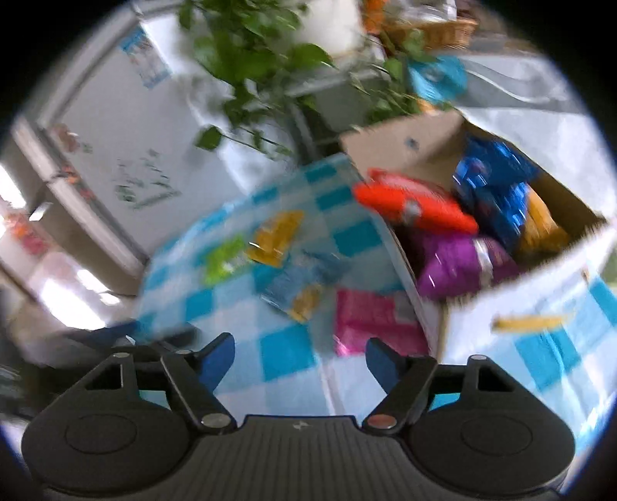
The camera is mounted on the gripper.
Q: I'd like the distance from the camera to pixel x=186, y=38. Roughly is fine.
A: Around 36cm
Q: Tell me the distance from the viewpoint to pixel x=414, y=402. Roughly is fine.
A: Around 6cm
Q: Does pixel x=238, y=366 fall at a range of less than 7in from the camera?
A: No
